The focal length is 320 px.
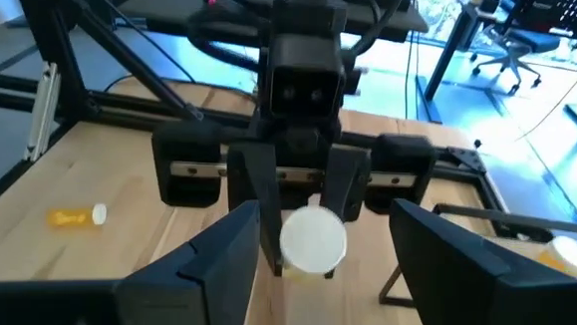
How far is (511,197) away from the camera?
6.023ft

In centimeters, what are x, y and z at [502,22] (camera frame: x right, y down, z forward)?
(122.6, -80.2, 178.0)

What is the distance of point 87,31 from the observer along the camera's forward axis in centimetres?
46.6

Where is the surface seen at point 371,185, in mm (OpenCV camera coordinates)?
(56, 16, 218)

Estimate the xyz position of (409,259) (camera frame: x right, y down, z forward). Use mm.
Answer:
(34, 28, 91)

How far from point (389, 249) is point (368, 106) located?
206.0 centimetres

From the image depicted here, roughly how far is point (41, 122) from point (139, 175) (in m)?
0.173

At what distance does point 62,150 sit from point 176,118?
18.2cm

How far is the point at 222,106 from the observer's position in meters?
0.657

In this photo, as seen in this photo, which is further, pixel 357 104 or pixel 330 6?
pixel 357 104

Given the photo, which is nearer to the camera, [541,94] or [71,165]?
[71,165]

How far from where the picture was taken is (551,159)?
2.180m

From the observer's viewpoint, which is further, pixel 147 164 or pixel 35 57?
pixel 35 57

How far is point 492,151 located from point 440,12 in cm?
166.2

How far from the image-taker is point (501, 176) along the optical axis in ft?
6.448

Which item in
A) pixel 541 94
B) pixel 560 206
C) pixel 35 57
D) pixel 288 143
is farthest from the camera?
pixel 541 94

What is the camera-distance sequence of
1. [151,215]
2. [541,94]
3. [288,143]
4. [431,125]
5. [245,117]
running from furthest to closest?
[541,94] > [431,125] > [245,117] > [151,215] > [288,143]

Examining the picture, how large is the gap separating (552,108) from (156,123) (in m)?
3.363

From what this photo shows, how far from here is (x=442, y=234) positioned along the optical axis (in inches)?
3.01

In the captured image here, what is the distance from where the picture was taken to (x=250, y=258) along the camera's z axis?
0.299ft

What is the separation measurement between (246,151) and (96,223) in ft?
1.119

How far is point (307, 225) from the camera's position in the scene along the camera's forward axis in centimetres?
14.3

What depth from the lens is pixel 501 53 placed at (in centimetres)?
306.3
